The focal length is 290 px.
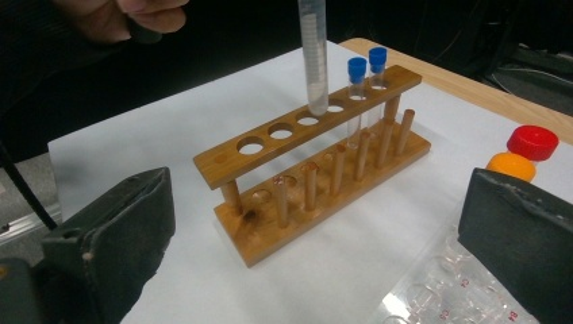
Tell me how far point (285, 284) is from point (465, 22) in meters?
1.499

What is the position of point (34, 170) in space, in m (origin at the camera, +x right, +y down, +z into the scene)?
(-1.167, 0.042, 1.352)

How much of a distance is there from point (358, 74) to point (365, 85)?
0.141ft

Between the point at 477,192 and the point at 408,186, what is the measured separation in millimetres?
241

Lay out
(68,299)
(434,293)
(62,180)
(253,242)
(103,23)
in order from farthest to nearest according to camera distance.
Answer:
(62,180) → (253,242) → (103,23) → (434,293) → (68,299)

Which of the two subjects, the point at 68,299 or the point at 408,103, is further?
the point at 408,103

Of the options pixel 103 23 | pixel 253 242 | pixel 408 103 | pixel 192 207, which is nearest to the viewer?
pixel 103 23

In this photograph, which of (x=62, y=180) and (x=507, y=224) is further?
(x=62, y=180)

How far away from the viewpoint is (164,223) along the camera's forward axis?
8.3cm

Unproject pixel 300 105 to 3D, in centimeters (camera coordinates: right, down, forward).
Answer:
(2.1, -8.2, 43.2)

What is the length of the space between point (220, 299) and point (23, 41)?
0.752 ft

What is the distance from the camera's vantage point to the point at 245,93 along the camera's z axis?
47.0 centimetres

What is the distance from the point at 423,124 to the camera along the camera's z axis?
37.8cm

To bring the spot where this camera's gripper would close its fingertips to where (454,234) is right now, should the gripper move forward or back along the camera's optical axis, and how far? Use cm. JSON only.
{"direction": "forward", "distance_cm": 7.6}

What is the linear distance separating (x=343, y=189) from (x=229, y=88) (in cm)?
28.9

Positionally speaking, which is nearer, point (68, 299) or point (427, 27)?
point (68, 299)

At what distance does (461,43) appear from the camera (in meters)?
1.374

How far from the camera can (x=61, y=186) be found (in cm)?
34.2

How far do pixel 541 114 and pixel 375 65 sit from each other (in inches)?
12.16

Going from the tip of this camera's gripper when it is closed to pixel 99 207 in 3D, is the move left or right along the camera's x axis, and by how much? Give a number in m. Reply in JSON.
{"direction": "left", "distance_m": 0.050}

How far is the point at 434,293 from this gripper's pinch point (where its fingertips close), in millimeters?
112

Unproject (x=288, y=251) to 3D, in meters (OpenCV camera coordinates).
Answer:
(0.002, 0.081, 0.263)

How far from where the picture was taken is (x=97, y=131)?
419 mm

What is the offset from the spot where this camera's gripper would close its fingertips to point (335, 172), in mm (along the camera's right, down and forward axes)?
(35, 3, 148)

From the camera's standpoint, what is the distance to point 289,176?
1.012 feet

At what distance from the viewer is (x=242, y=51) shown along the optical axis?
1.136 metres

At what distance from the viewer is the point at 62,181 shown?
34.8 centimetres
